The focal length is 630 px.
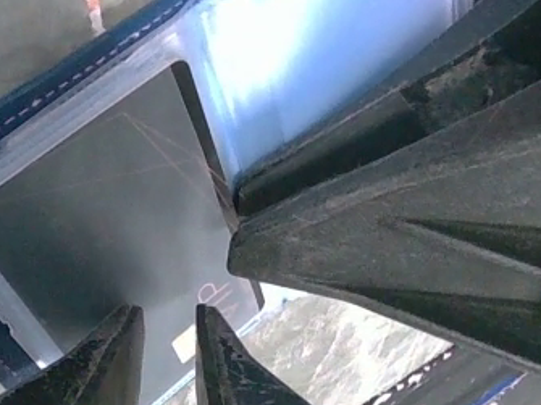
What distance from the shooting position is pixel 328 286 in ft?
0.47

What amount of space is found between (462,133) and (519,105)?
1.0 cm

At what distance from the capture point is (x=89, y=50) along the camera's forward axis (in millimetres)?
121

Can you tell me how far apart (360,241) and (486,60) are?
4.5cm

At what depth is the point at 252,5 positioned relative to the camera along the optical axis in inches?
5.48

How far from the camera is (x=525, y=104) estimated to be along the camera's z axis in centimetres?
11.5

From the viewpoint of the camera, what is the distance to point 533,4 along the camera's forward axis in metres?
0.13

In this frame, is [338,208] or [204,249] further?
[204,249]

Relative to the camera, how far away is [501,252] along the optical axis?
5.06 inches

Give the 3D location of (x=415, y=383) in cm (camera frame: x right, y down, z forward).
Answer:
(6.6, 8.3, 29.3)

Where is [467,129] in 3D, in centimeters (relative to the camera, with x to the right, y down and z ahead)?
(3.5, -1.3, 12.0)

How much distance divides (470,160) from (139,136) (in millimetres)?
63

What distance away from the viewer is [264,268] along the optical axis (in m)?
0.14

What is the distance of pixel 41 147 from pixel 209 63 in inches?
1.62

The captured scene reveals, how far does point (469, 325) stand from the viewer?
0.463ft

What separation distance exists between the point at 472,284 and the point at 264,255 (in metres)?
0.04

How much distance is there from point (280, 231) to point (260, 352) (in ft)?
0.26

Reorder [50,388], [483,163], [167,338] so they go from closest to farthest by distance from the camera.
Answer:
[50,388] → [483,163] → [167,338]

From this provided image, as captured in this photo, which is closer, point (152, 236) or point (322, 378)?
point (322, 378)

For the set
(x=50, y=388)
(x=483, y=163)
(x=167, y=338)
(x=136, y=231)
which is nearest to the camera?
(x=50, y=388)

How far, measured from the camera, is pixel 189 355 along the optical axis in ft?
0.56

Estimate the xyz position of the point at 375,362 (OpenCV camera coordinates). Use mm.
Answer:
(42, 65, 259)

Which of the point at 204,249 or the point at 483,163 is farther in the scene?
the point at 204,249
